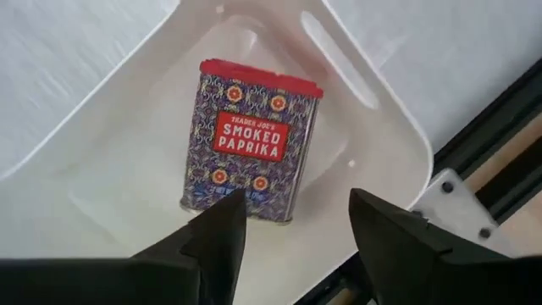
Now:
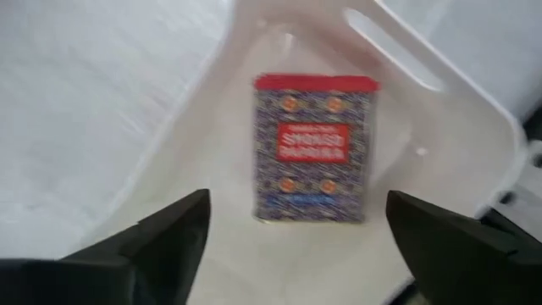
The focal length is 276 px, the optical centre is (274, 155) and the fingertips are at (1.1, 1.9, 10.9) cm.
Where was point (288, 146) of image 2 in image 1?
[227, 137]
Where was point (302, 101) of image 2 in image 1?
[248, 93]
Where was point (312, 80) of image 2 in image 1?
[260, 75]
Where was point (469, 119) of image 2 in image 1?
[395, 139]
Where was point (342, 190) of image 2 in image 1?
[274, 189]
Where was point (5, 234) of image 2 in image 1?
out of view
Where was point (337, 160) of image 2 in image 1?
[272, 158]
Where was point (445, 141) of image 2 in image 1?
[373, 156]
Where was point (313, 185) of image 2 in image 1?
[246, 180]
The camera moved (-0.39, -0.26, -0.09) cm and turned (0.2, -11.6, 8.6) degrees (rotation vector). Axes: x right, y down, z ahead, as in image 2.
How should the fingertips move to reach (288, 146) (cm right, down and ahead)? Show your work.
Same point in image 1: (227, 137)
Lens distortion: small
Corrected for the turn = (227, 137) rotated by (-0.2, 11.6, -8.6) degrees = (281, 141)
Parallax in x = 281 - 288 = -7 px, too small to triangulate
Estimated depth ≈ 14.5 cm
Right of the camera = (x - centre x) × depth / focal length = (288 - 274) × 14.5 / 276 = 0.7 cm
Down from the camera = (y - centre y) × depth / focal length = (146 - 155) × 14.5 / 276 = -0.5 cm
Offset = (right, down, depth) - fingertips = (0.7, -0.5, 14.5) - (1.1, 1.9, 10.9) = (-0.4, -2.4, 3.6) cm
Would the fingertips close on that exact spot? no
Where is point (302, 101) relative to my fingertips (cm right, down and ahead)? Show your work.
Same point in image 1: (248, 93)
Lens distortion: small
Corrected for the turn = (248, 93) rotated by (-0.2, 11.6, -8.6) degrees = (295, 95)
Parallax in x = 295 - 302 = -7 px, too small to triangulate
Estimated depth ≈ 13.9 cm
Right of the camera = (x - centre x) × depth / focal length = (302 - 274) × 13.9 / 276 = 1.4 cm
Down from the camera = (y - centre y) × depth / focal length = (101 - 155) × 13.9 / 276 = -2.7 cm
Offset = (right, down, depth) - fingertips = (1.4, -2.7, 13.9) - (1.1, 1.9, 10.9) = (0.3, -4.6, 3.0) cm
Would the fingertips close on that exact spot? no
